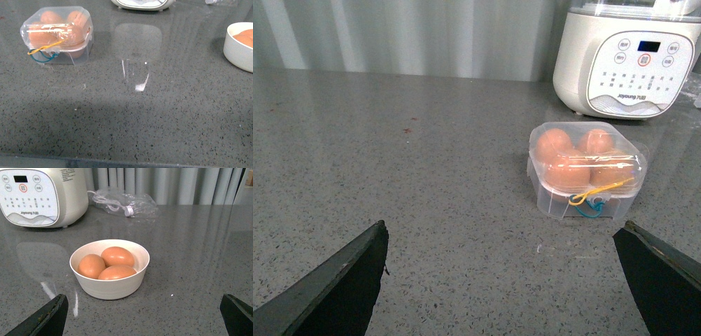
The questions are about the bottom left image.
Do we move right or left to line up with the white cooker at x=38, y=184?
left
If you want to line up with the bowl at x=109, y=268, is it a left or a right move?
left
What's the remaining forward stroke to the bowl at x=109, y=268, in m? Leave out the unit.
0.14
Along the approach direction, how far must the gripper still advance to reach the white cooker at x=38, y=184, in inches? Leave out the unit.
14
